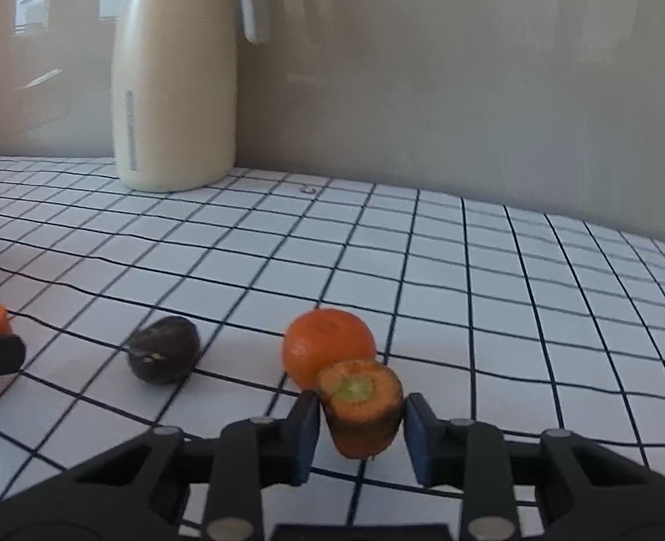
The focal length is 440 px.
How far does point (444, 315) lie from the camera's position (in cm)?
26.8

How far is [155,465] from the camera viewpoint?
72 millimetres

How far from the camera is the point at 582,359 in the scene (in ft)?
0.764

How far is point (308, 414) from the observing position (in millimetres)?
117

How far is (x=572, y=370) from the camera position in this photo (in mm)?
224

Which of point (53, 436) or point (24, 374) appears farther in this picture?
point (24, 374)

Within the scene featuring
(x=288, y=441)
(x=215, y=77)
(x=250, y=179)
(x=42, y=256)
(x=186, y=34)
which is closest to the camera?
(x=288, y=441)

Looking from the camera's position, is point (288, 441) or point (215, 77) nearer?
point (288, 441)

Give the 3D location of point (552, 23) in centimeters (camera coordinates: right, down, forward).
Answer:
(21.7, -25.6, 36.0)

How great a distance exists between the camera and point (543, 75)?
388mm

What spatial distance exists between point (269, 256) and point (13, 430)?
0.687ft

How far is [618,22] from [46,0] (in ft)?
2.401

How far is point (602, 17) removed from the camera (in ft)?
1.117

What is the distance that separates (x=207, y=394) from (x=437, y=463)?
13.7 centimetres

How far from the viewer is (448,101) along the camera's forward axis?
16.81 inches

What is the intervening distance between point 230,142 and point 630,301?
0.403m

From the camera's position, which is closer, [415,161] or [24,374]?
[24,374]

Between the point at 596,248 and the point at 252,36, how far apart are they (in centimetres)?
37.8

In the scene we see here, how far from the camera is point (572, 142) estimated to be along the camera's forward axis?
41.2cm

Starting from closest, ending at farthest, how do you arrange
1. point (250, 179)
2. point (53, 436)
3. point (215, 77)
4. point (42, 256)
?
point (53, 436) → point (42, 256) → point (215, 77) → point (250, 179)

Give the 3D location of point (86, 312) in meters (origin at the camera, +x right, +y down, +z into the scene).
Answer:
(-0.154, 0.024, 0.245)

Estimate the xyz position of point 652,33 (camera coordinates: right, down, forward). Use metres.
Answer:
(0.331, -0.261, 0.328)

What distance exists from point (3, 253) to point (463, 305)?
1.212ft
